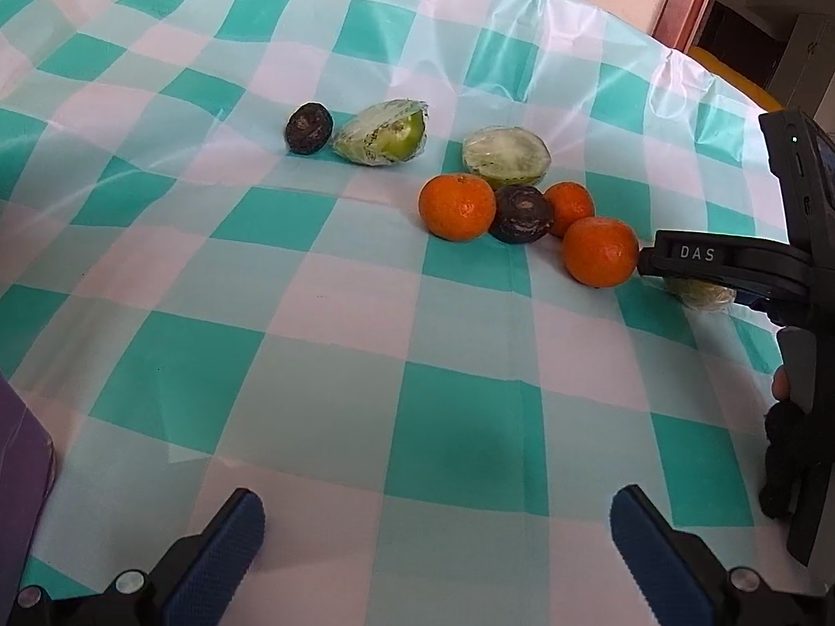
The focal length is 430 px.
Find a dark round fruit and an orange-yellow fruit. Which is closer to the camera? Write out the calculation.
Dark round fruit: pixel (308, 130), depth ≈ 25.3 cm
Orange-yellow fruit: pixel (453, 202), depth ≈ 20.6 cm
Compare the depths: 20.6 < 25.3
Answer: orange-yellow fruit
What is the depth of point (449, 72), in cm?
28.3
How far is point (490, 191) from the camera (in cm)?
21.6
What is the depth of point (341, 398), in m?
0.148
